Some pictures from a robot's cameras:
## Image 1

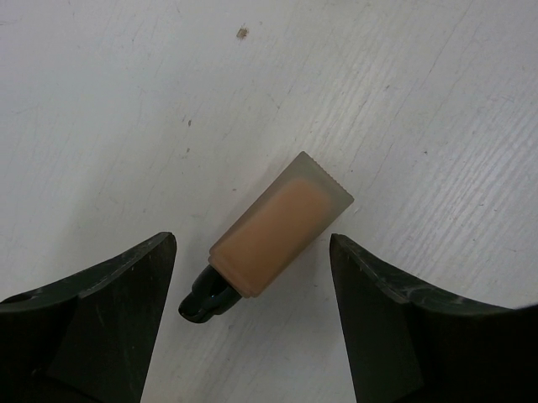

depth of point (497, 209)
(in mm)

About 159mm

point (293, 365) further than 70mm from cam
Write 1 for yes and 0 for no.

1

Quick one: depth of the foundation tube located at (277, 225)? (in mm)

About 147mm

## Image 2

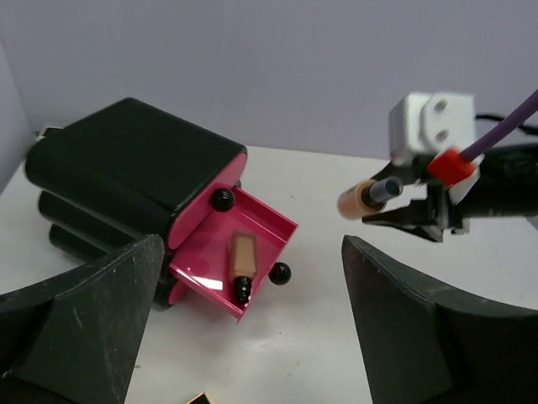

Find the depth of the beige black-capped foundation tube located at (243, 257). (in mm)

About 417mm

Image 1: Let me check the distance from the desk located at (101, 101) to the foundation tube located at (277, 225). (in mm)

About 133mm

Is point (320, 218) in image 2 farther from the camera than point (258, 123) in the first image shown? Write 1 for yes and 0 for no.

1

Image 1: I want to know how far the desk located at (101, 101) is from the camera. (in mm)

About 194mm

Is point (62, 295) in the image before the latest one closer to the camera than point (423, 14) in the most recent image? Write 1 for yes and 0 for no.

1

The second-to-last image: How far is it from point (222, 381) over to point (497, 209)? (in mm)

About 173mm

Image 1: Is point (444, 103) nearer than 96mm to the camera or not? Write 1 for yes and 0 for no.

0

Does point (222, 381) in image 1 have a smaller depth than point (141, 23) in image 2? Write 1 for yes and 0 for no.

1

